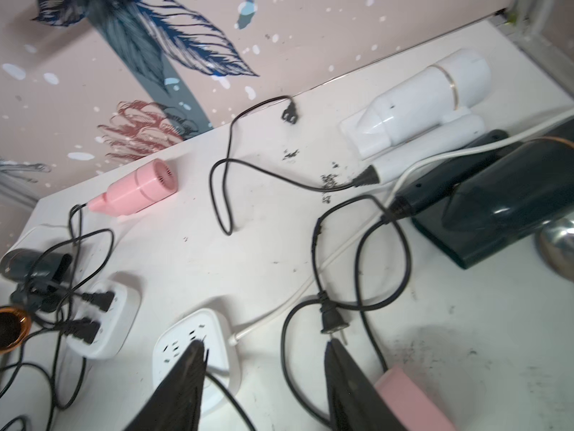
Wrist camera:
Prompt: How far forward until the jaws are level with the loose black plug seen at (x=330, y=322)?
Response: about 11.4 cm

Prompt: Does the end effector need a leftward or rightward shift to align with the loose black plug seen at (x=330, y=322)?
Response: right

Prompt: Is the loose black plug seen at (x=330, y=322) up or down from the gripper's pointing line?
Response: down

